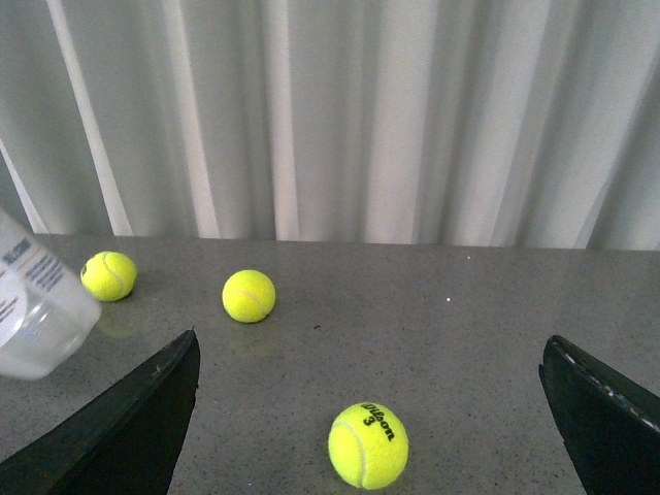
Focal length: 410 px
**Please give the horizontal and the vertical move that line up the jaws with the tennis ball at (367,440). (Unit: metres) Answer in JSON. Count right and up as positive.**
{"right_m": 0.021, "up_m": -0.217}

**How far does the arm still need to advance before the fingertips are even with the tennis ball at (367,440), in metres? Answer in JSON.**
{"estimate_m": 0.127}

